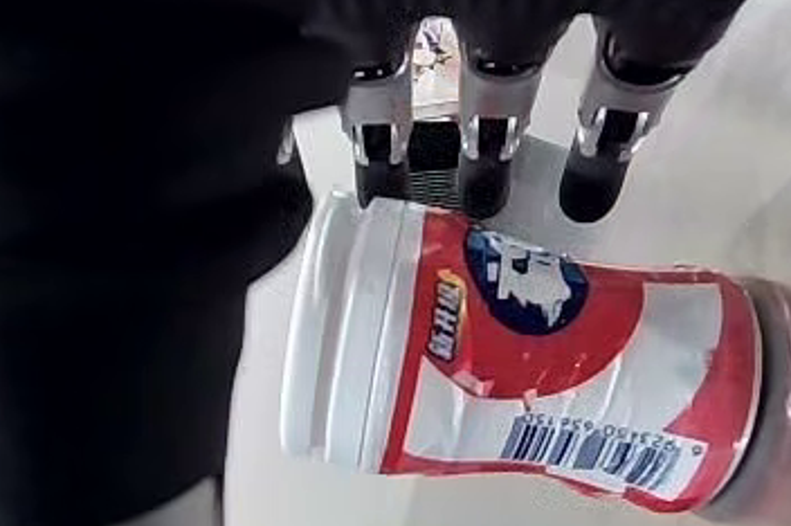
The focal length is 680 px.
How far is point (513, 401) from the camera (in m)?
0.159
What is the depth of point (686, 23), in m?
0.087
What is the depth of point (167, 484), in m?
0.065
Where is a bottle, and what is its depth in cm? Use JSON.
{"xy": [455, 347], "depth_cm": 15.5}
